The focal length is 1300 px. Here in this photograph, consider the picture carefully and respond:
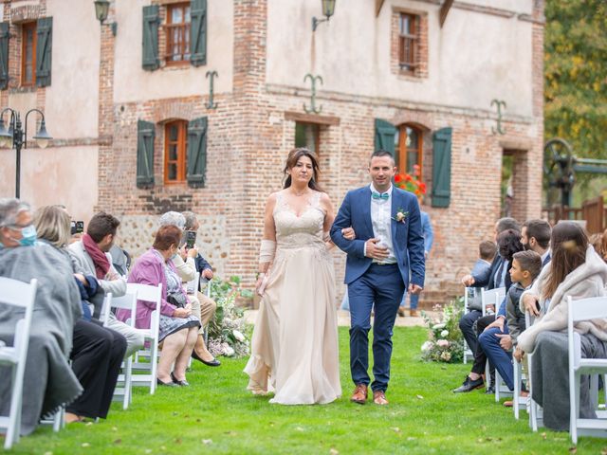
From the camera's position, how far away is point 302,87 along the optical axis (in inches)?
923

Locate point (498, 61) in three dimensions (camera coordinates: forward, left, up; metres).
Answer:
(26.75, -4.00, 3.42)

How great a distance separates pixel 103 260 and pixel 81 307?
1.18m

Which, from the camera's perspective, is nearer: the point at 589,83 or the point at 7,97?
the point at 7,97

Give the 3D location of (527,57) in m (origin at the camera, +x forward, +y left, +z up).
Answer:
(27.36, -4.71, 3.57)

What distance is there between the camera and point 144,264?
443 inches

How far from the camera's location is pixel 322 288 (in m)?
10.4

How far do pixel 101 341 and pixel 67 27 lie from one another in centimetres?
1818

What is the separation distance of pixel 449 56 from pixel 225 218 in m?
6.00

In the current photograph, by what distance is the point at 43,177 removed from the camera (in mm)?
26469

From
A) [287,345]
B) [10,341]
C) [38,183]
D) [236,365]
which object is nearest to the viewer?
[10,341]

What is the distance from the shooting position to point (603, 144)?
115ft

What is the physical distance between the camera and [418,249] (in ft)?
34.0

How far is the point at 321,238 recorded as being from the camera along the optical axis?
10.6 metres

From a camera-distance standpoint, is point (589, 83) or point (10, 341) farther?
point (589, 83)

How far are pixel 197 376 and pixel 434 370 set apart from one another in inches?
103

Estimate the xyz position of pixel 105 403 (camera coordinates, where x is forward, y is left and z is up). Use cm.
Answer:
(885, 134, -119)

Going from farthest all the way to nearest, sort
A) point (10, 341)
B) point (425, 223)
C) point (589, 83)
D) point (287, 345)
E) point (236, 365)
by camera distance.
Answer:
1. point (589, 83)
2. point (425, 223)
3. point (236, 365)
4. point (287, 345)
5. point (10, 341)

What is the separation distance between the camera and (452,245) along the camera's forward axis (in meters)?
26.1

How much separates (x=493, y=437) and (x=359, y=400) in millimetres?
1851

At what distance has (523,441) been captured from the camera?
840 centimetres

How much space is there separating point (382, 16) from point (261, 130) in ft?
12.0

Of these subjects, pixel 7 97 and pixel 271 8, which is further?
pixel 7 97
